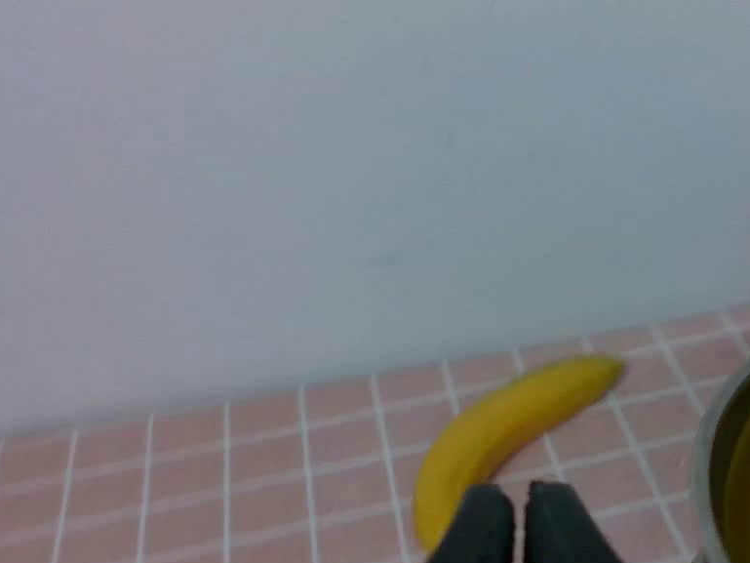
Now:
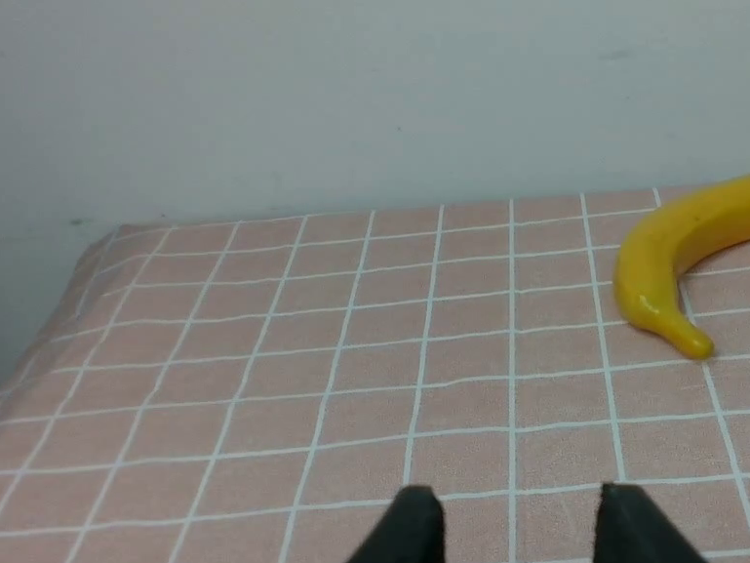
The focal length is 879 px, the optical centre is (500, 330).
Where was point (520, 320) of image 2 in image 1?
[323, 562]
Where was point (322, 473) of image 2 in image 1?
out of view
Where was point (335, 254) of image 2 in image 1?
[116, 483]
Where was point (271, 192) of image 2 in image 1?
[32, 406]
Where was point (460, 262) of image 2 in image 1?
[254, 486]
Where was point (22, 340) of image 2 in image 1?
out of view
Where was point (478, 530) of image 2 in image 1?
out of view
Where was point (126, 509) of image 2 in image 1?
out of view
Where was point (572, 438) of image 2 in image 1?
out of view
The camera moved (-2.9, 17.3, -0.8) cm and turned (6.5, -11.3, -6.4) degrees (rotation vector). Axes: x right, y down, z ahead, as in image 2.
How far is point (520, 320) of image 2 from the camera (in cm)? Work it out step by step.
Match in image 1: (323, 562)
Lens distortion: small
With the camera's turn undone = (323, 562) rotated by (-6.5, 11.3, 6.4) degrees = (465, 654)
Parallax in y = 654 - 320 = 334 px
Pixels from centre = 654 - 330 = 324 px
Depth = (focal length * move down - pixels from centre * move ahead) / parallax = (879 * 17.3 - 324 * (-0.8)) / 334 = (15206.7 - (-259.2)) / 334 = 15465.9 / 334 = 46.3 cm
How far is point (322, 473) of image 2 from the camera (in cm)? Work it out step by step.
Match in image 1: out of view, so can't triangulate
Depth by eye ≈ 38.2 cm
